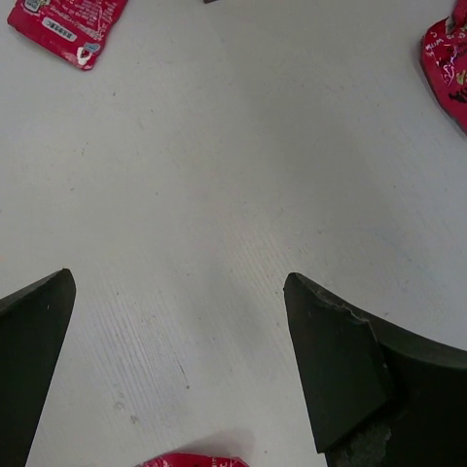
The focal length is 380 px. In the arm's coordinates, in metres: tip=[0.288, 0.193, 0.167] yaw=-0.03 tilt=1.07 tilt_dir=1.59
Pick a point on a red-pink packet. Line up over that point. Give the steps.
Red-pink packet: at (72, 28)
Spot straight below the gripper: (202, 294)
Error right in the image ≈ -0.114 m
Error up in the image ≈ 0.227 m
Image right, in the arm's axes = (cos(yaw), sin(yaw)) = (cos(-0.03), sin(-0.03)) = (1.000, -0.030)
Image up, in the arm's axes = (-sin(yaw), cos(yaw)) = (0.030, 1.000)
Move = error right · image right + error up · image up = -0.114 · (1.000, -0.030) + 0.227 · (0.030, 1.000) = (-0.107, 0.230) m
New position = tip + move = (0.288, 0.193) + (-0.107, 0.230) = (0.181, 0.423) m
Distance to move = √((-0.107)² + 0.230²) = 0.254 m
Lined up already (within 0.02 m)? 0.254 ≥ 0.02, so no
